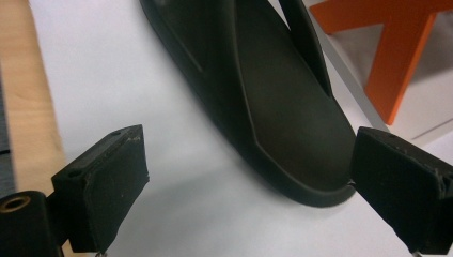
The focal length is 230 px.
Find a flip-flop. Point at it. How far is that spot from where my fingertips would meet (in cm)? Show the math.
Where the fingertips would meet: at (246, 144), depth ≈ 11.4 cm
Flip-flop: at (250, 63), depth ≈ 18.7 cm
Forward = object depth - fingertip depth = 18.7 - 11.4 = 7.3 cm
Right of the fingertips ≈ 1.0 cm
Down from the fingertips ≈ -6.0 cm
Total distance = √(forward² + right² + down²) = √(7.3² + 1.0² + (-6.0)²) = 9.5 cm
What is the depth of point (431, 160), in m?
0.069
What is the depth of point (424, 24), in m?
0.162
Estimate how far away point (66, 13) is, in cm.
19.9
